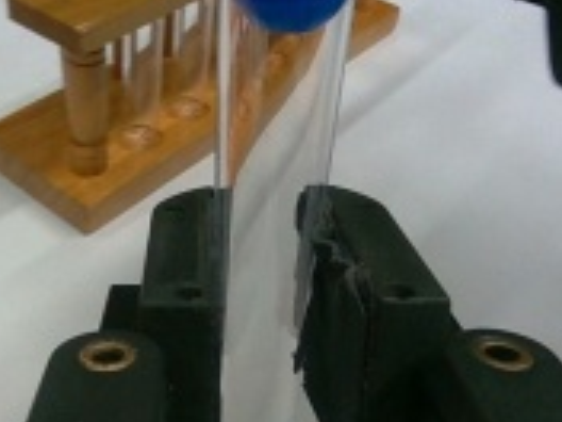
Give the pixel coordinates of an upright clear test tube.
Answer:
(266, 209)

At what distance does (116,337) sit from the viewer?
7.2 cm

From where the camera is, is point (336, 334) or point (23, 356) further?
point (23, 356)

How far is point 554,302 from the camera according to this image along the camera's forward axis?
0.271 m

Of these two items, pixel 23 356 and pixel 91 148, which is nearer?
pixel 23 356

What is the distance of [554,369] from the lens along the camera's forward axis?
0.073 m

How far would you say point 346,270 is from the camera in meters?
0.084

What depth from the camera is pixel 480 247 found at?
0.945 feet

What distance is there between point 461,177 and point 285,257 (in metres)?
0.255

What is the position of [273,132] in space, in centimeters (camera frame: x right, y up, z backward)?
(-0.1, 0.7, -6.7)

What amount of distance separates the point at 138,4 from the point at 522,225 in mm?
182

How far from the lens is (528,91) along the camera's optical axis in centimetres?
38.8

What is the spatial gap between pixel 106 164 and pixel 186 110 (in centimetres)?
5.3

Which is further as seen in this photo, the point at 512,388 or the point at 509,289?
the point at 509,289

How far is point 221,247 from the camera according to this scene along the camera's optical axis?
3.11 inches

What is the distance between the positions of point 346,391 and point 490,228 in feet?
0.749

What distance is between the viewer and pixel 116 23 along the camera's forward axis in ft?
0.705

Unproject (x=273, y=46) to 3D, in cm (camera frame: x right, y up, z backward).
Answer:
(-0.1, 1.4, -6.1)
